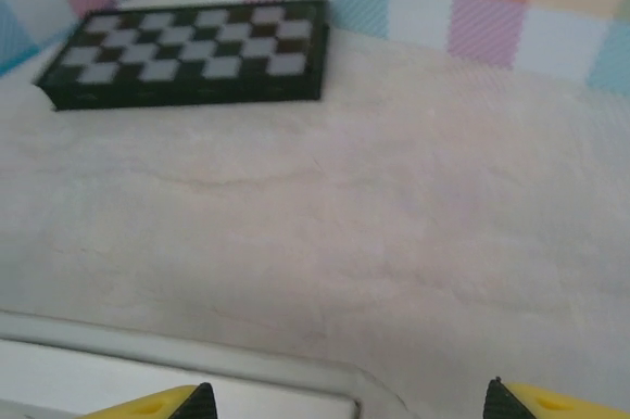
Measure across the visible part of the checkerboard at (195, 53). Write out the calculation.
Real size: about 35.4 cm
Endpoints: (54, 60), (324, 48)
Size in the image = sqrt((324 - 54)^2 + (60 - 48)^2) = 270 px
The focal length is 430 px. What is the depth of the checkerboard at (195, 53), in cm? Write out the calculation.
Distance = focal length * real size / size in the image = 430 * 35.4 / 270 = 56.4 cm
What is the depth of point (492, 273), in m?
0.370
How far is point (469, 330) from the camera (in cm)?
34.1
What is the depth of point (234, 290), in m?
0.378
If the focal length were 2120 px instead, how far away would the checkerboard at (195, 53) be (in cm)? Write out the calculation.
Distance = focal length * real size / size in the image = 2120 * 35.4 / 270 = 278.0 cm
